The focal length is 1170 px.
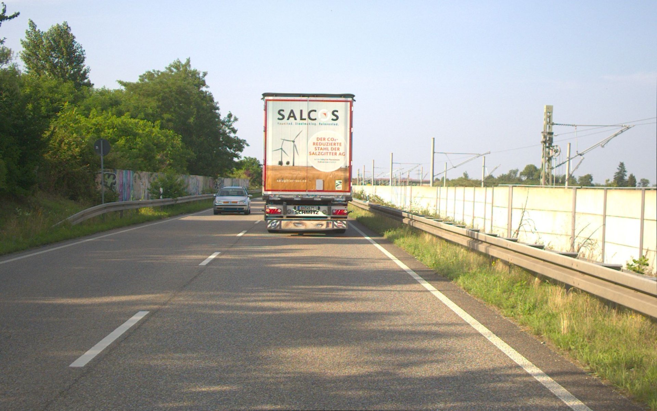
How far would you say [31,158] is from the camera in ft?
144

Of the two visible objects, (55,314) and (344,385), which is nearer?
(344,385)

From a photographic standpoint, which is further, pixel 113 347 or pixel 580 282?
pixel 580 282

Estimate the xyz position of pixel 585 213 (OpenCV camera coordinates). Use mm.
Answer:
(11054, 505, 49963)

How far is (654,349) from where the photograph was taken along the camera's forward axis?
405 inches

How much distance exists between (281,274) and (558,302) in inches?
255

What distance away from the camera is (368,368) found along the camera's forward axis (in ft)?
32.3

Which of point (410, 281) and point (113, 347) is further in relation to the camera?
point (410, 281)

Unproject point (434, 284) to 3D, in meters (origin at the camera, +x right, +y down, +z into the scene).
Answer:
(1.64, 1.25, 17.72)

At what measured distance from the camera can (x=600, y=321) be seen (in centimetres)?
1222

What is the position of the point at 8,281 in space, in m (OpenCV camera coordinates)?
(-4.80, 1.20, 17.72)

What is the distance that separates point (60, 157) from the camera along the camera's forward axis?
51728 mm

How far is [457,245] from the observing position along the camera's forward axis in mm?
26023

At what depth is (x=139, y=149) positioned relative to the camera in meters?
61.3

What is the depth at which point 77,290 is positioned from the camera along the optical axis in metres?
16.3

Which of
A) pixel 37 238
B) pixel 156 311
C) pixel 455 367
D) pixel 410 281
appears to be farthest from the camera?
pixel 37 238

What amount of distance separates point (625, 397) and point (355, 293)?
7957 millimetres

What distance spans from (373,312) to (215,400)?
5.91m

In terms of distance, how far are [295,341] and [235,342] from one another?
1.90 feet

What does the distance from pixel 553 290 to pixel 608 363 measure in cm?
563

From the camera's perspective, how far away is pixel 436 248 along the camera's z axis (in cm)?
2575

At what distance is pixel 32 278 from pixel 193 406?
10.8m

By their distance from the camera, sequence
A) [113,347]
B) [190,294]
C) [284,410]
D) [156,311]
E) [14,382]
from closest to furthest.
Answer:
[284,410] → [14,382] → [113,347] → [156,311] → [190,294]
